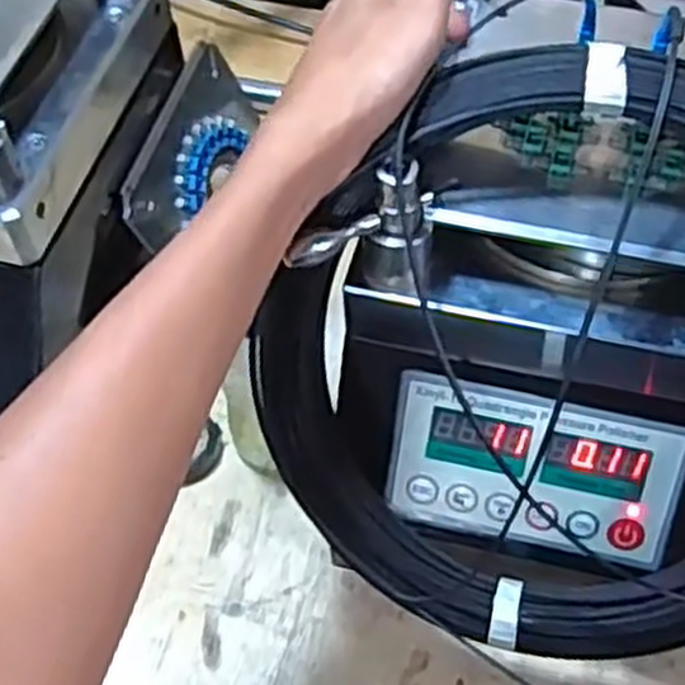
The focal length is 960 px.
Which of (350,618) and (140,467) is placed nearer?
(140,467)

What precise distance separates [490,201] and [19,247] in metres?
0.249

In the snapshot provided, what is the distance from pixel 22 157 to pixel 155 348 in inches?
9.34

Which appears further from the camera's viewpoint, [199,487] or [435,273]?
[199,487]

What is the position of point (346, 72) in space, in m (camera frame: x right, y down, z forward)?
(0.002, -0.112, 0.403)

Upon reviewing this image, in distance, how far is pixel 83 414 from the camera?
32.0cm

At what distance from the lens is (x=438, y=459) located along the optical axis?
20.35 inches

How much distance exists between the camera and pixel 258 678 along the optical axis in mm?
596

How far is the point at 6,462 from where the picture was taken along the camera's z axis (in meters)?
0.307

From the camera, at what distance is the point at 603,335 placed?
1.452 feet

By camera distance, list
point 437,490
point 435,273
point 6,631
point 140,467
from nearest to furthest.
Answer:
point 6,631 < point 140,467 < point 435,273 < point 437,490

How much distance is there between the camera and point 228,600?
24.67 inches

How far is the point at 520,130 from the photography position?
464 mm

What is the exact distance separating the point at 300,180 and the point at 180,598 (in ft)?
1.147

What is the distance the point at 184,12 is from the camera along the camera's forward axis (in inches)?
37.79

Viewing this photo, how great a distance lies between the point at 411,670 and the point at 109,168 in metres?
0.364

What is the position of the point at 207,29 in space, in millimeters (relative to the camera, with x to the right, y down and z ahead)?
(-132, -307, 961)

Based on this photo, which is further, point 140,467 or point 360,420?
point 360,420

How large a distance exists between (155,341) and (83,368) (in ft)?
0.085

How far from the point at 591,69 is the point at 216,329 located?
0.193m

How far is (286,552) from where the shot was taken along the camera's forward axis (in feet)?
2.112

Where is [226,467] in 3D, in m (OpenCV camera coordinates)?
(-0.081, 0.088, 0.673)

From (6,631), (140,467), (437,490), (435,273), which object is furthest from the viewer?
(437,490)
